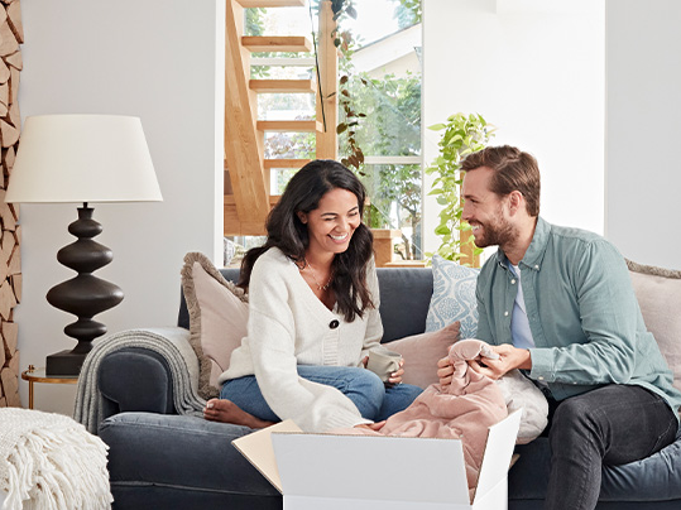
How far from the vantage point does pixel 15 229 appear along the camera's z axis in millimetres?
4127

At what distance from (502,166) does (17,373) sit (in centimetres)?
240

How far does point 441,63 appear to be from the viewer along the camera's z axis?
701cm

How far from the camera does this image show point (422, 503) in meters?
1.94

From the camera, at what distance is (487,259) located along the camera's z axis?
279cm

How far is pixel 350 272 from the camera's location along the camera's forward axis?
2775 mm

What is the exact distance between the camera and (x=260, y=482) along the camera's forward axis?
253 centimetres

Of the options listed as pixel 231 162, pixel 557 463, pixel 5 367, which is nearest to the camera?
pixel 557 463

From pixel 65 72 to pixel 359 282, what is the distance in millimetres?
1952

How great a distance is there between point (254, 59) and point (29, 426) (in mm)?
4498

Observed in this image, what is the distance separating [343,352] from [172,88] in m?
1.77

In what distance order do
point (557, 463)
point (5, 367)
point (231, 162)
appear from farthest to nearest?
point (231, 162) → point (5, 367) → point (557, 463)

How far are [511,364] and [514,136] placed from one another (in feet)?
16.2

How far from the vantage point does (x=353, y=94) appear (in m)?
6.77

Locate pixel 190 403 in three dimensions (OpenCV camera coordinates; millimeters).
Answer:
(-410, 407, 2882)

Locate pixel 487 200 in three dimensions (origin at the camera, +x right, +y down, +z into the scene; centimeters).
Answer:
(37, -14, 255)

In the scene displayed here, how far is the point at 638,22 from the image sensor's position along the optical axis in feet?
13.0

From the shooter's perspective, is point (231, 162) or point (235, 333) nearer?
point (235, 333)

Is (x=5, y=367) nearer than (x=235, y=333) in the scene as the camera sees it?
No

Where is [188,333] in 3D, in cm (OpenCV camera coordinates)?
(-44, 23, 303)

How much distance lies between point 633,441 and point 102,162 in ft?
6.60

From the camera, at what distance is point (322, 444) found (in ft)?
6.37

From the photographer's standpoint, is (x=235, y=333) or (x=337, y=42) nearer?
(x=235, y=333)
